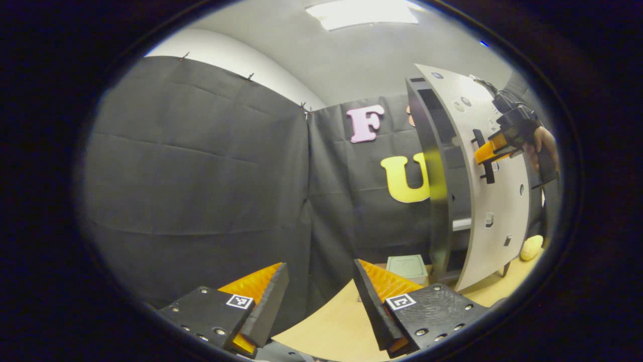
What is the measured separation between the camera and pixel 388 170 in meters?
0.93

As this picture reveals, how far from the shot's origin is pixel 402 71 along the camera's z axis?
1675 mm

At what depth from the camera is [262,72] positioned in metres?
1.39

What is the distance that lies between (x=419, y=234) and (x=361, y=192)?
477 mm

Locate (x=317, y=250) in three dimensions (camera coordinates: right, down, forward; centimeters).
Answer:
(-1.7, 54.7, 105.7)

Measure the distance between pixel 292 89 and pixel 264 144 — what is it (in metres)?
1.54

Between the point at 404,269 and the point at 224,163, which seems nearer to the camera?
the point at 404,269

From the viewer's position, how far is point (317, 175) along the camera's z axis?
1.15 m

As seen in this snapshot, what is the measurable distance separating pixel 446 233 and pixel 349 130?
101.0 centimetres

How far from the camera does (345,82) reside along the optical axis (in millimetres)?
2203

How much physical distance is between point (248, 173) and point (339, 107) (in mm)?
993

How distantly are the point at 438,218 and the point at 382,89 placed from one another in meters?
2.81

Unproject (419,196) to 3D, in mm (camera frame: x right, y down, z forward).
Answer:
(585, 91, 811)

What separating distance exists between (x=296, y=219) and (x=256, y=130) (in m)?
0.68

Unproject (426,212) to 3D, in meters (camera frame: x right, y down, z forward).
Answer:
(0.631, 0.199, 0.784)

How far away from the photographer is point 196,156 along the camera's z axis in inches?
20.81

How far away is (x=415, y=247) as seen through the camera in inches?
30.20

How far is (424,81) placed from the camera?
44.2 cm

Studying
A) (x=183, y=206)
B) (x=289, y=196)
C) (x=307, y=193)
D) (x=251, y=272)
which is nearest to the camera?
(x=183, y=206)

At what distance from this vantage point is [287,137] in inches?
43.55

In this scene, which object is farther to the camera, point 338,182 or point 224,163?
point 338,182

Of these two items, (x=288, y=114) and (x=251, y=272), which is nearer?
(x=251, y=272)

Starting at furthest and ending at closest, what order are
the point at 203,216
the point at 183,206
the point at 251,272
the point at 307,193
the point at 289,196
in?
the point at 307,193, the point at 289,196, the point at 251,272, the point at 203,216, the point at 183,206
